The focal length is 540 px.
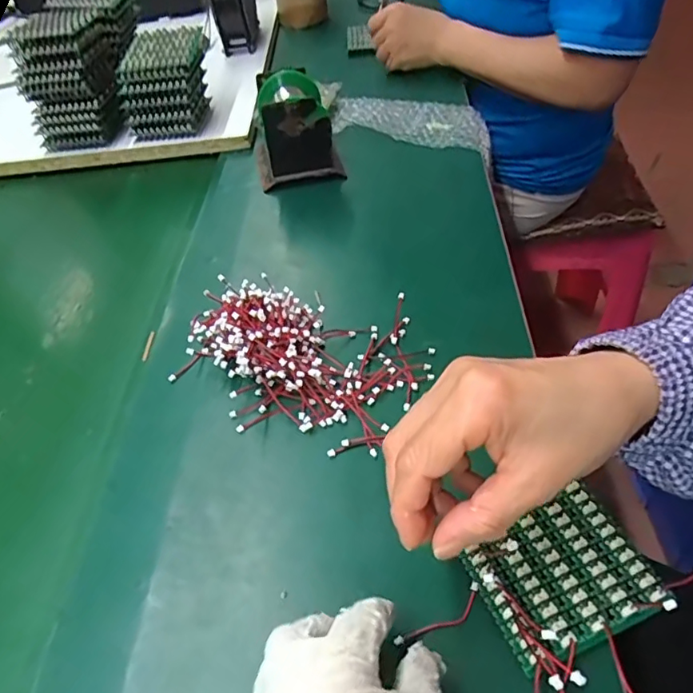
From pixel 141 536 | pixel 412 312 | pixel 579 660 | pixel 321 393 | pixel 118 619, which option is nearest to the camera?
pixel 579 660

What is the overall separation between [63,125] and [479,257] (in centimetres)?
49.2

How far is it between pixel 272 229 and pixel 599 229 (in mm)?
592

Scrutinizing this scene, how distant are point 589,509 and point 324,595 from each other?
6.23 inches

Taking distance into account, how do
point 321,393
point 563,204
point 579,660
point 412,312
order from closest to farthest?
point 579,660 < point 321,393 < point 412,312 < point 563,204

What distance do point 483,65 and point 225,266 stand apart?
42.8 centimetres

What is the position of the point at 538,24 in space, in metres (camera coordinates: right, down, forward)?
(0.219, -0.366, 0.640)

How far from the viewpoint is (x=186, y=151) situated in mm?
638

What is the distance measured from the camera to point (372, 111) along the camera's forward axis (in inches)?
25.86

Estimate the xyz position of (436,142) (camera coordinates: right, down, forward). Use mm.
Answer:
(101, -227, 620)

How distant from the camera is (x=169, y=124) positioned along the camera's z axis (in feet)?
2.074

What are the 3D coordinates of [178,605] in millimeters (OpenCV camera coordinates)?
(-95, 147, 300)

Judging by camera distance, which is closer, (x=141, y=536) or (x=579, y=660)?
(x=579, y=660)

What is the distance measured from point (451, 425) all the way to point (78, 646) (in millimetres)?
237

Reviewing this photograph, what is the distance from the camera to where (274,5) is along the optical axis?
893mm

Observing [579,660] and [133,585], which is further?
[133,585]

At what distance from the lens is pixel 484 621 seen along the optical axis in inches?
11.19

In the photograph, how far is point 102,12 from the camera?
0.629 meters

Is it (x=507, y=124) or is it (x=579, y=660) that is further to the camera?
(x=507, y=124)

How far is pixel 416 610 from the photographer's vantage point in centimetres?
29.1

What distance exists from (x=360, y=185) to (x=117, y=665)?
458 mm

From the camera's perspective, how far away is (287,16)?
88.5 centimetres

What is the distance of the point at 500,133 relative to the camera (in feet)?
2.502
